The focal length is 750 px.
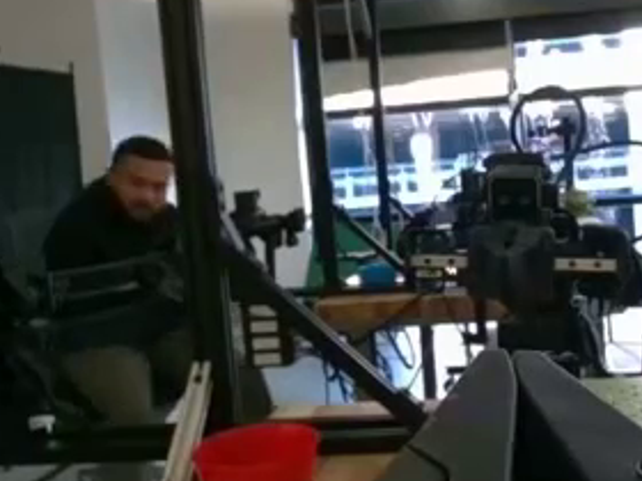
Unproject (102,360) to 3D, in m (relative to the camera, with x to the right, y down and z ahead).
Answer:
(-0.245, 0.139, 0.909)

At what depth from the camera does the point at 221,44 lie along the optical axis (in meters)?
4.569

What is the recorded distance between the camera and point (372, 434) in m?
0.793

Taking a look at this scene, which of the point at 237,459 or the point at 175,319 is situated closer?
the point at 237,459

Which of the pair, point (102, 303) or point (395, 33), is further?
point (395, 33)

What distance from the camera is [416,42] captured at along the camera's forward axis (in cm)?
457.1

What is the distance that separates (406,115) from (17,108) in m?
2.134

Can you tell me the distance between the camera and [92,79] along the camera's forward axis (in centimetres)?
369.3

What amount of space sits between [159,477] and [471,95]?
4019mm

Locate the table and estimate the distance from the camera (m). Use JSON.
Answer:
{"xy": [358, 310], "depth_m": 1.823}

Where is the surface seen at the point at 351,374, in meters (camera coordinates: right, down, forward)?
(0.034, 0.138, 0.773)

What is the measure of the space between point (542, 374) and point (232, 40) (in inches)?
183.15

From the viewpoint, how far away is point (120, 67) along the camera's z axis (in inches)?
151.27

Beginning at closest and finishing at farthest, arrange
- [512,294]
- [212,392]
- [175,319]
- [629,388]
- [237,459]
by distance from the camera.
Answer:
[629,388], [512,294], [237,459], [212,392], [175,319]

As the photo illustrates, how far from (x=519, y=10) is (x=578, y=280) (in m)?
4.214

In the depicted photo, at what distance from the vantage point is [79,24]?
3699mm

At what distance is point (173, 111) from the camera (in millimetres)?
807

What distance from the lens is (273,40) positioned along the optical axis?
4.526 meters
